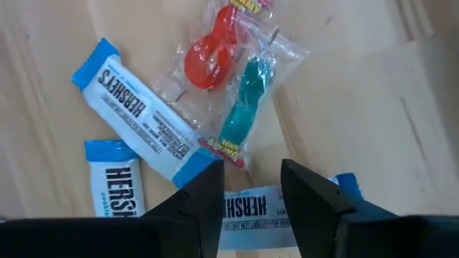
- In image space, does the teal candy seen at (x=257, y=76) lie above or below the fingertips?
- above
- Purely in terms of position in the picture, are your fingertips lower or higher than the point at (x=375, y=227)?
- higher
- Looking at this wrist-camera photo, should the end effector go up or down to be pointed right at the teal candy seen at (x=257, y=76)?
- up
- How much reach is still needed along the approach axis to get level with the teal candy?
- about 0.6 inches
